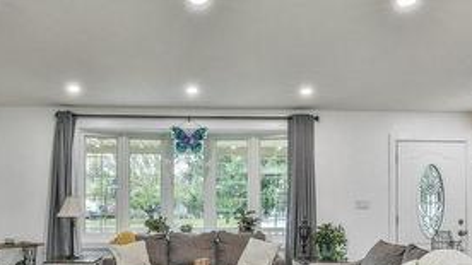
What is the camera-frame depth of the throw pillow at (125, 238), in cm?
503.5
